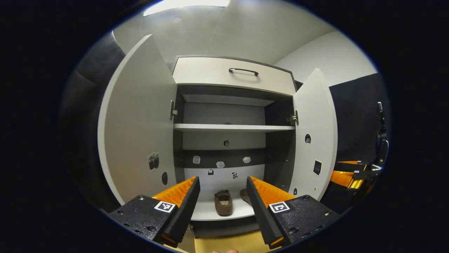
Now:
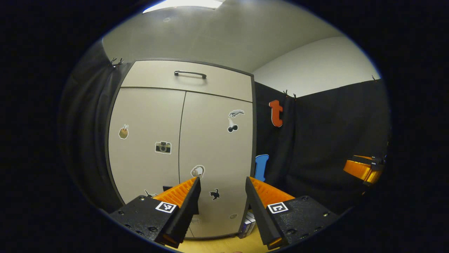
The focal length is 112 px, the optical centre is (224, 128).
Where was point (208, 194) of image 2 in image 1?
hidden
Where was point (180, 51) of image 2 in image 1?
[196, 49]
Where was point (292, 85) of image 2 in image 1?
hidden
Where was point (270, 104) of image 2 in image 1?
hidden
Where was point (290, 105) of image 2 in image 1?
hidden
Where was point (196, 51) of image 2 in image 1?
[213, 48]
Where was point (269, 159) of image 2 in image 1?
hidden
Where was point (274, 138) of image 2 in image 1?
hidden
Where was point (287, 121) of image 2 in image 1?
hidden
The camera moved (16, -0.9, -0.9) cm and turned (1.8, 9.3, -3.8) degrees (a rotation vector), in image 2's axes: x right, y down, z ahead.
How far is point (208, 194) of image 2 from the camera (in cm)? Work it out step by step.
Same point in image 1: hidden, so can't triangulate
Depth ≈ 32.8 cm
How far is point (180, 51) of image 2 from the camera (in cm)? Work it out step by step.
Same point in image 1: (196, 49)
Lens distortion: too large to triangulate
Depth ≈ 138.6 cm
